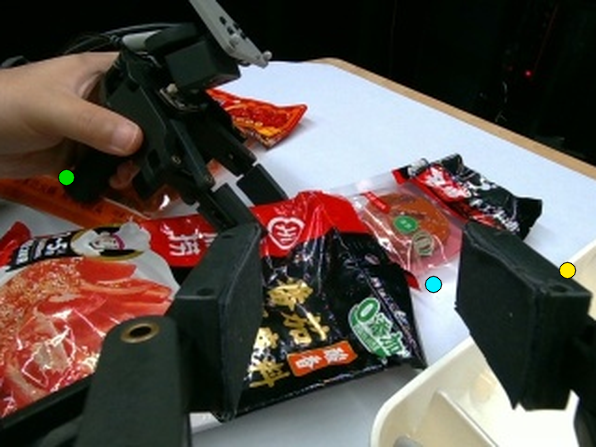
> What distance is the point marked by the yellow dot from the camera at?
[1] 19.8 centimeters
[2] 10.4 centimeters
1
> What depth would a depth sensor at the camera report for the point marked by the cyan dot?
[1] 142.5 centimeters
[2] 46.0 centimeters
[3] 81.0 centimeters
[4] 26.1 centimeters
4
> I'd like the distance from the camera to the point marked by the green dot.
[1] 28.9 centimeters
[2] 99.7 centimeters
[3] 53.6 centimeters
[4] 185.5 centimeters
1
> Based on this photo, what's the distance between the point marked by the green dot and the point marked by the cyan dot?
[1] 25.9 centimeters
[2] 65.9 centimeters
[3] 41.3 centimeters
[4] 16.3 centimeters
1
